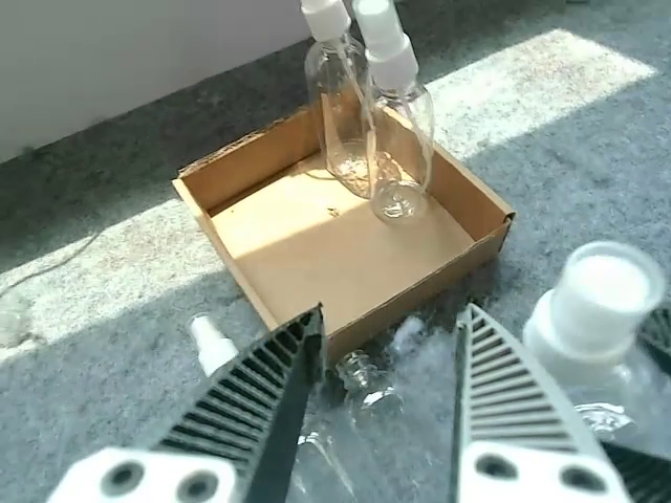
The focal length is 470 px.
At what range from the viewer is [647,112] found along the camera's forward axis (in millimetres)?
355

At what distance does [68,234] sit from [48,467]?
6.39 inches

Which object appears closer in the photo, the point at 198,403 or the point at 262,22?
the point at 198,403

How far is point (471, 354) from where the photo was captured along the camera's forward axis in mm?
106

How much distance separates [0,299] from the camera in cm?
32.3

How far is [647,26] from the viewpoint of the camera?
1.339 feet

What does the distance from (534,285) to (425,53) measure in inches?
9.26

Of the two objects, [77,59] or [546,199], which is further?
[77,59]

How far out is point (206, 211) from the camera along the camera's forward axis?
33.7cm

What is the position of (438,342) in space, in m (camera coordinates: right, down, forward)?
(0.060, 0.053, 0.276)

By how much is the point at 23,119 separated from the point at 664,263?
47.3cm

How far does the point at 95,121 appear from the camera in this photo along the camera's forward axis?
40.8 centimetres

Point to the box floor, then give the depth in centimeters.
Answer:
(316,236), 32.4 centimeters

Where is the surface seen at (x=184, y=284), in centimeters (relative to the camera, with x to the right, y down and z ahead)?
(-10.0, 2.2, 31.5)

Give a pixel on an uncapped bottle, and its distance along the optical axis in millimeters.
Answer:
[367,380], 246 millimeters

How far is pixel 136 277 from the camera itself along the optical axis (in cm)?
32.2

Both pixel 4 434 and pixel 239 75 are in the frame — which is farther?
pixel 239 75

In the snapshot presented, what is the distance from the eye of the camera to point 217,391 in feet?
0.32

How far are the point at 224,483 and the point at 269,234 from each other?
0.854 feet
